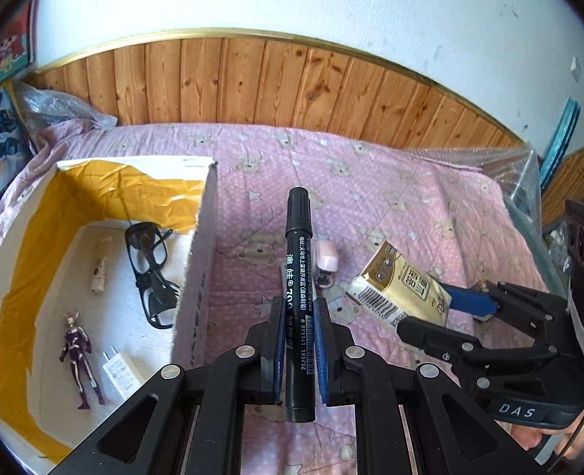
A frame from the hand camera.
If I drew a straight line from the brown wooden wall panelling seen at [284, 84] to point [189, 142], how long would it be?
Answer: 24.2 centimetres
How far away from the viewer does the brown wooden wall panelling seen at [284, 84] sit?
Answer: 47.2 centimetres
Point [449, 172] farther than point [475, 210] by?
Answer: 8.9 centimetres
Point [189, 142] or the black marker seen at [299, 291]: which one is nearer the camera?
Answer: The black marker seen at [299, 291]
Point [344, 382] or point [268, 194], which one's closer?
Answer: Point [344, 382]
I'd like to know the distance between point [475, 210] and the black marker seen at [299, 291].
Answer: 62.6 centimetres
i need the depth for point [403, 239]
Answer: 38.1 centimetres
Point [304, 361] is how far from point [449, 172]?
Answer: 72.2 centimetres
